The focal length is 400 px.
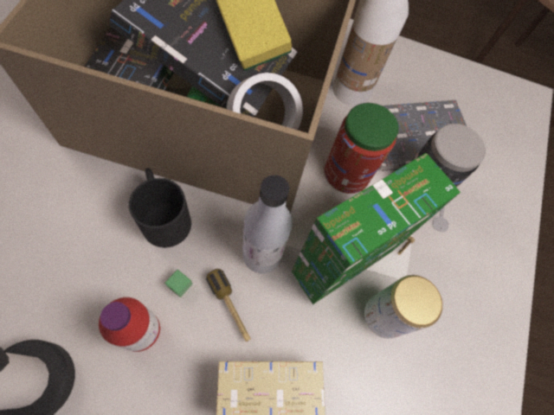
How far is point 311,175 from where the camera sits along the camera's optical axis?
691 mm

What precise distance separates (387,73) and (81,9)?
55.3cm

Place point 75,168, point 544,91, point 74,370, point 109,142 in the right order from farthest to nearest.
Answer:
1. point 544,91
2. point 75,168
3. point 109,142
4. point 74,370

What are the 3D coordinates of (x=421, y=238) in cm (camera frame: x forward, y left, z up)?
(66.4, -23.9, -5.1)

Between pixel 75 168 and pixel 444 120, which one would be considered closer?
pixel 75 168

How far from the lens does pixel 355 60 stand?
26.37 inches

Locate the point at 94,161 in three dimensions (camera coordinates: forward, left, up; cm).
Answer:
(66.6, 30.2, 7.7)

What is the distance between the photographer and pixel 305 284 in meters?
0.58

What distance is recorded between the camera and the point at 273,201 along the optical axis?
412 mm

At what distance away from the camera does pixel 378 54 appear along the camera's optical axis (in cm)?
64.5

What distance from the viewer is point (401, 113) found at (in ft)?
2.43

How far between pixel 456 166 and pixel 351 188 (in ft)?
0.54

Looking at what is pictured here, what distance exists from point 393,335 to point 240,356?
0.21 m

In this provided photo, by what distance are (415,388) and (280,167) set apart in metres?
0.36

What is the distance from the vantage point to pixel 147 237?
58.7 cm

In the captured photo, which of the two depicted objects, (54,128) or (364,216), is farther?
(54,128)

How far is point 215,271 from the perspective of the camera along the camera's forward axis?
1.913 feet
